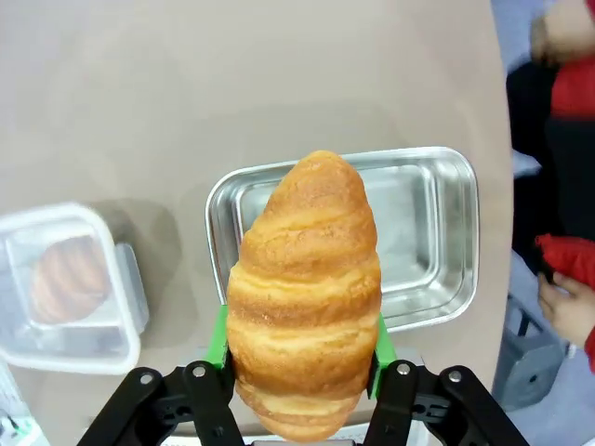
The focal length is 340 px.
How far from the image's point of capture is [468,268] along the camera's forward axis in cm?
23.3

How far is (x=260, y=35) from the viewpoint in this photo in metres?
0.237

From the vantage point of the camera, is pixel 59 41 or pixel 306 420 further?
pixel 59 41

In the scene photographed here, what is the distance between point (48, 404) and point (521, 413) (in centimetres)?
212.5

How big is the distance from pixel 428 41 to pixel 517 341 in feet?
3.493

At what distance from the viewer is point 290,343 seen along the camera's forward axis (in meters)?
0.100

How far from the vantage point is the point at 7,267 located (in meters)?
0.252

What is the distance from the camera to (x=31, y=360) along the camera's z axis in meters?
0.221

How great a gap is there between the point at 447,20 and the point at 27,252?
0.452 meters

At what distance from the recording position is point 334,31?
23.8cm

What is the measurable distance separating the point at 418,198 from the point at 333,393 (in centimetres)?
19.8

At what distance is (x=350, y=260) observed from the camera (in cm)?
10.6

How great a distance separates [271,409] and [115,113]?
0.838 feet

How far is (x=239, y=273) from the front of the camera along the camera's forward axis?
0.114 meters

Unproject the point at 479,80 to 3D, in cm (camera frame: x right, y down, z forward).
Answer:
(15.9, -13.2, 24.8)

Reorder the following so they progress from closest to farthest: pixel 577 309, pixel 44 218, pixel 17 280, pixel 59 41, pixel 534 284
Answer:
pixel 44 218 < pixel 59 41 < pixel 17 280 < pixel 577 309 < pixel 534 284

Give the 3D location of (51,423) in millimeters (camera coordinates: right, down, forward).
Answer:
(-332, 260, 307)

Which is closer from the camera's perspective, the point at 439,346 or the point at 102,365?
the point at 102,365

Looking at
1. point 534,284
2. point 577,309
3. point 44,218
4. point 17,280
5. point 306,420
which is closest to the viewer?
point 306,420

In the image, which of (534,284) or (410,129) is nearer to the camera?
(410,129)

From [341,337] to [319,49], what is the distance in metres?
0.225

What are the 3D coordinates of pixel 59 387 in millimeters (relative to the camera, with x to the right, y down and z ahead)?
(-284, 187, 295)

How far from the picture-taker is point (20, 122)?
0.777 feet
